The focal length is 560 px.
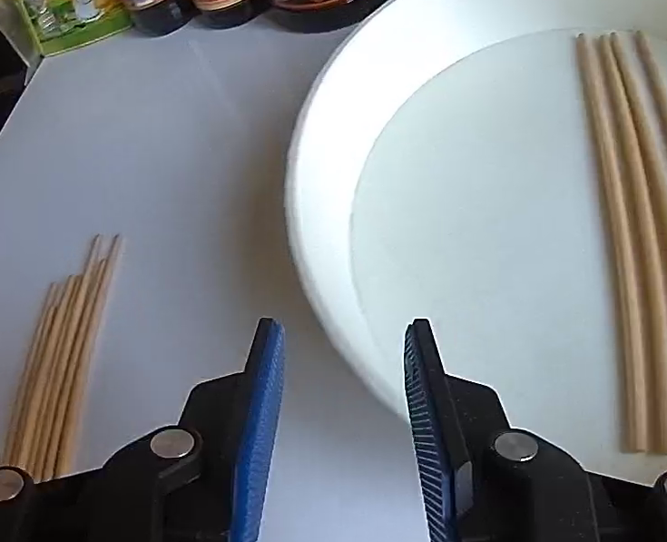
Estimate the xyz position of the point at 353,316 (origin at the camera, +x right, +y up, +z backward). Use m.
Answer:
(0.008, -0.019, -0.232)

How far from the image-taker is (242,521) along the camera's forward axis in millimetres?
72

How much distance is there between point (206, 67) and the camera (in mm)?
417

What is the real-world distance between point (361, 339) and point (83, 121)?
0.346 m

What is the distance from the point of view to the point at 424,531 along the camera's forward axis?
8.75 inches

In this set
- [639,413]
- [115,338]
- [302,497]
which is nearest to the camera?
[639,413]

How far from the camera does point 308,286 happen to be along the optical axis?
0.197 m

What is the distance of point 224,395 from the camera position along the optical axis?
0.094 meters

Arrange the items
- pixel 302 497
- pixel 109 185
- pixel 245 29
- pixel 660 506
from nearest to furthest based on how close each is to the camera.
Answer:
1. pixel 660 506
2. pixel 302 497
3. pixel 109 185
4. pixel 245 29

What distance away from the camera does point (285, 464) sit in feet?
0.831

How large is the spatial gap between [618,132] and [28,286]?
387 mm

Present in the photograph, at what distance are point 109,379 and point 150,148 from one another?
17.5 cm

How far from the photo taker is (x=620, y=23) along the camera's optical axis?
285 mm

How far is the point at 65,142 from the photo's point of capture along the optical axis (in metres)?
0.424

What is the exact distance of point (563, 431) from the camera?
20.2cm

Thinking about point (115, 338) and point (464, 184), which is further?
point (115, 338)

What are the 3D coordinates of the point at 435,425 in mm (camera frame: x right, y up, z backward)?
(16, -25, -87)

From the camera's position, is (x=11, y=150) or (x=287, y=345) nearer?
(x=287, y=345)

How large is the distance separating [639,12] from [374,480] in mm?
300

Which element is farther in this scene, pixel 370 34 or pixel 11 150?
pixel 11 150

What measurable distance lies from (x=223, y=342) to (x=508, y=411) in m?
0.152

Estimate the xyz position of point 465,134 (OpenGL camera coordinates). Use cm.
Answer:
(7.0, 7.1, -28.5)

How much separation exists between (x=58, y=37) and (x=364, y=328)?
472 millimetres
